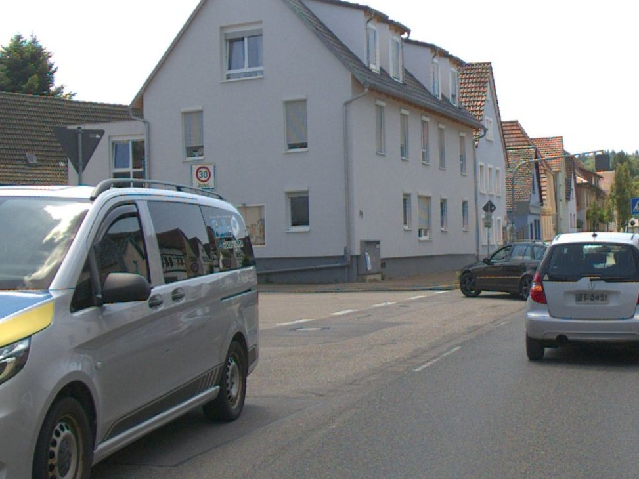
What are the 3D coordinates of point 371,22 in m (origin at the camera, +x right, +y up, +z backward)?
(1.86, 7.47, -38.23)

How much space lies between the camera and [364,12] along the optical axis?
3798 cm

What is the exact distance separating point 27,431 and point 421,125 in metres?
38.3

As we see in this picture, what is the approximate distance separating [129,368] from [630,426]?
419 centimetres

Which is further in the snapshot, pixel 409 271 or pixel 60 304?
pixel 409 271

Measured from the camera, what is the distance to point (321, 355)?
14176 millimetres

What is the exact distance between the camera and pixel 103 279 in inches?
264

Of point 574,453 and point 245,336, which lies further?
point 245,336

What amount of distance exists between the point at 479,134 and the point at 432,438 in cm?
4446

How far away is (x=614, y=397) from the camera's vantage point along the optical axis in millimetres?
10226

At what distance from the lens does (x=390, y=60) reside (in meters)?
40.5

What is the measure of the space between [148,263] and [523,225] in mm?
58451

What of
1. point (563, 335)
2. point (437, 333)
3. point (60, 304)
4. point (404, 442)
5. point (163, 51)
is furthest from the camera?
point (163, 51)

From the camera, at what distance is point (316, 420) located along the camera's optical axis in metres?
9.16

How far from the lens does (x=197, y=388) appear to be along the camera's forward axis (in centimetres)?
801

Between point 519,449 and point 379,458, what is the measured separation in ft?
3.45

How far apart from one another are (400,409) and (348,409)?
18.7 inches

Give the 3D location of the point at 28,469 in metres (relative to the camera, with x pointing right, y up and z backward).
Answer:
(-1.56, -1.19, -5.93)

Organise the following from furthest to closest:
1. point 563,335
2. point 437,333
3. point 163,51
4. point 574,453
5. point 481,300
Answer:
point 163,51 → point 481,300 → point 437,333 → point 563,335 → point 574,453

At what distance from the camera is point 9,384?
5.89 meters

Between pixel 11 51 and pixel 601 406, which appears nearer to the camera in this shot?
pixel 601 406

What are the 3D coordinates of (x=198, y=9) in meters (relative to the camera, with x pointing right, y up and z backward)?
(-4.33, 7.92, -38.91)

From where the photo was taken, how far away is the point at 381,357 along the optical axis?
13.9 meters
